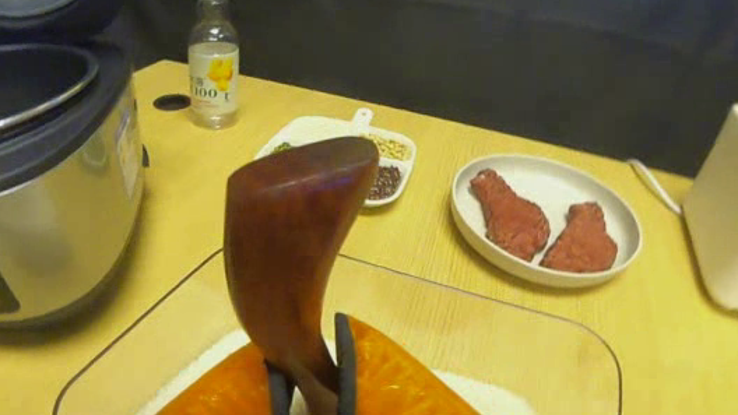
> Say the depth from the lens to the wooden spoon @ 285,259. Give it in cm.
8.7 cm
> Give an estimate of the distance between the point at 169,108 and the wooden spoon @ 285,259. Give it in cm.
57.4 cm
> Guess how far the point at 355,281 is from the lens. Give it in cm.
35.1 cm
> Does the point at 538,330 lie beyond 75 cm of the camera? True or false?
false
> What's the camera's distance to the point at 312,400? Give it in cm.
11.2 cm
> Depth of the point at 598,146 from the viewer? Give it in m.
0.718 m
